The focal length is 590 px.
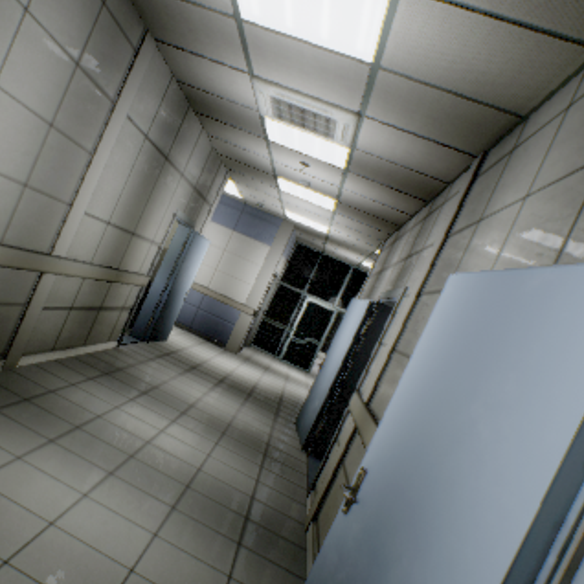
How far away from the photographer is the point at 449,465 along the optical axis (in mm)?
1991

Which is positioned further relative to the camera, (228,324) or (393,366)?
(228,324)

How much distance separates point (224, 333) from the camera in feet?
44.8

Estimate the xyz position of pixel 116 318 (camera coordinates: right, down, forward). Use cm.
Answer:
(-242, 37, 772)

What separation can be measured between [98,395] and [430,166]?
12.6 ft

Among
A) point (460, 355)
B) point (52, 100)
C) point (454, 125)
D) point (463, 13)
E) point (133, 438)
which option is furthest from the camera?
point (133, 438)

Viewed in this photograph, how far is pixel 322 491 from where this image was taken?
16.1ft

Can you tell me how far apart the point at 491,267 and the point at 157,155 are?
4441 mm

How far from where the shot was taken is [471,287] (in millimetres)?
2552

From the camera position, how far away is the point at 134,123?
18.4 ft

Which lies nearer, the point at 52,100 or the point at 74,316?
the point at 52,100

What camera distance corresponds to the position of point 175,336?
11.9 meters

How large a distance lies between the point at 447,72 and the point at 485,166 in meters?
1.10

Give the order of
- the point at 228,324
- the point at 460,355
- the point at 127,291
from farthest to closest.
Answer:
the point at 228,324 > the point at 127,291 > the point at 460,355

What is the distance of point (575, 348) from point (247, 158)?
294 inches

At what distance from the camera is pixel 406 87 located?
13.8 feet

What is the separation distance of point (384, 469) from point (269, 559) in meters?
1.89

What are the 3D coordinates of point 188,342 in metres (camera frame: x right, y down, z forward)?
(-2.21, 1.05, 12.02)

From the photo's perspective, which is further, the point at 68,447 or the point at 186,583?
the point at 68,447

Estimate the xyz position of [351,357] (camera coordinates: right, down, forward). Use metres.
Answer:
(0.65, 0.79, 7.42)

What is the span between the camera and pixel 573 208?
2484 mm

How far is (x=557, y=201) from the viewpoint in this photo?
2.72 m

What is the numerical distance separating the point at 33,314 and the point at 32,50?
2481 mm
